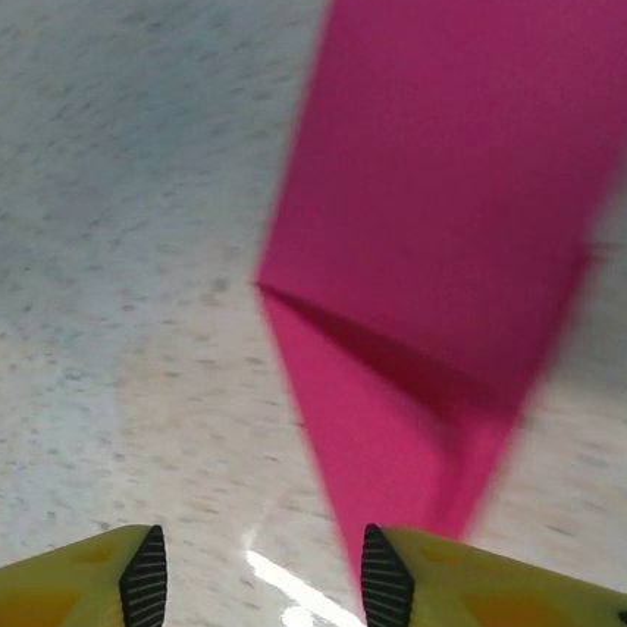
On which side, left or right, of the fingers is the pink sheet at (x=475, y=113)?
I'm going with right.

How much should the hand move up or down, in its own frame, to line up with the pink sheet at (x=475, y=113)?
It's 0.058 metres up in the gripper's frame.

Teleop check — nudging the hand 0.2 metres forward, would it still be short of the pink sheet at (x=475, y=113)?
No

